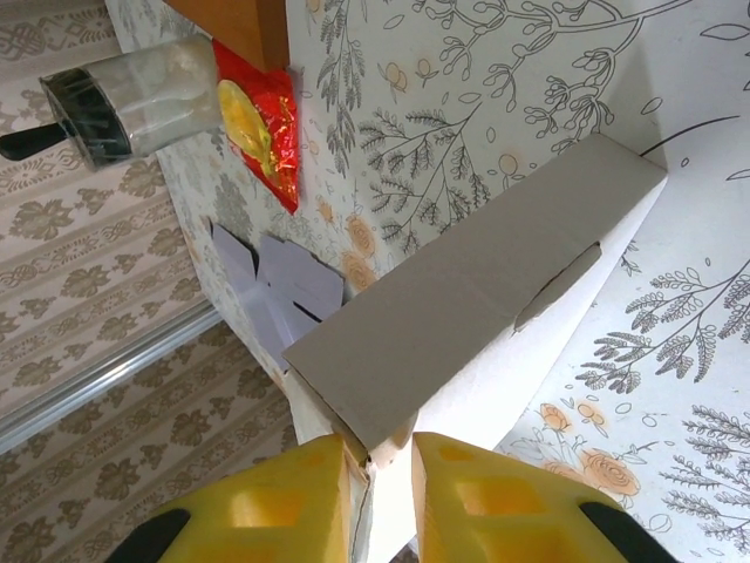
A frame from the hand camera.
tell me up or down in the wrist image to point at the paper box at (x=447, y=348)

Up, in the camera frame.

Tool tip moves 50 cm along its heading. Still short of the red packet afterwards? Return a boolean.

False

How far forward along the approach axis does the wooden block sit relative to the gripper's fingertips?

Estimated 20.9 cm.

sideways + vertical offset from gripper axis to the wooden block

Translate 6.8 cm left and 9.2 cm up.

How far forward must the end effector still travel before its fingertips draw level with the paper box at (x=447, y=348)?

Still 1.5 cm.

